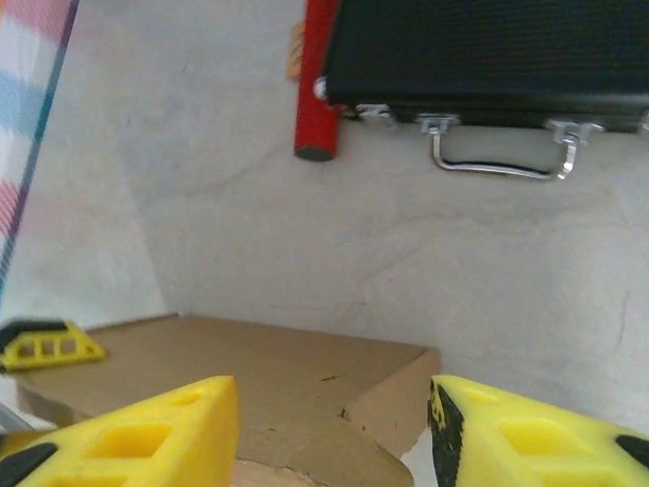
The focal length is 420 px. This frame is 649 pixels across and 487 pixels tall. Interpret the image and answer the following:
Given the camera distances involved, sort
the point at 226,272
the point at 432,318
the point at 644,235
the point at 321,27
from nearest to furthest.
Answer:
the point at 644,235, the point at 432,318, the point at 321,27, the point at 226,272

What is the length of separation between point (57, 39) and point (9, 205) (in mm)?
306

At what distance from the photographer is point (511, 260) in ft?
1.02

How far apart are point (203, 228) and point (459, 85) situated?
31.1cm

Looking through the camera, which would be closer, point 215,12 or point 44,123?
point 215,12

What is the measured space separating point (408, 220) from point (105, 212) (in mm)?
428

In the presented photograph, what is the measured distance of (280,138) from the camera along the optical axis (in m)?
0.44

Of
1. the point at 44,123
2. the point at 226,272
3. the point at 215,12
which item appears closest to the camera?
the point at 226,272

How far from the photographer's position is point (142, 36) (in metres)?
0.59

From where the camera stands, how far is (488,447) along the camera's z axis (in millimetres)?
62

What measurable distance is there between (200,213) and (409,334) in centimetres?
27.5

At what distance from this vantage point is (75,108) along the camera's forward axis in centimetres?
65.1

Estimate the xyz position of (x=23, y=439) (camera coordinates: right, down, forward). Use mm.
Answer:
(-196, 128, 271)

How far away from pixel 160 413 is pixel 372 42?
1.050 feet

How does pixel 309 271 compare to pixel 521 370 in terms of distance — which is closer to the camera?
pixel 521 370

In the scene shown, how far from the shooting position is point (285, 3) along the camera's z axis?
46.6 centimetres

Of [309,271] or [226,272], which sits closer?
[309,271]

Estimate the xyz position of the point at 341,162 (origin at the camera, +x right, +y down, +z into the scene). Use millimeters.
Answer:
(16, -77, 398)

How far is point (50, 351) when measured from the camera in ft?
0.88

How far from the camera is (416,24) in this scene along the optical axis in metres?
0.31

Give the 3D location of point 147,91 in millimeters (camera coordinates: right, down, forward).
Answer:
(-243, -208, 567)

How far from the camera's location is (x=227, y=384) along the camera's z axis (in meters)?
0.09

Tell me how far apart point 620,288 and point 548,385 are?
82 mm
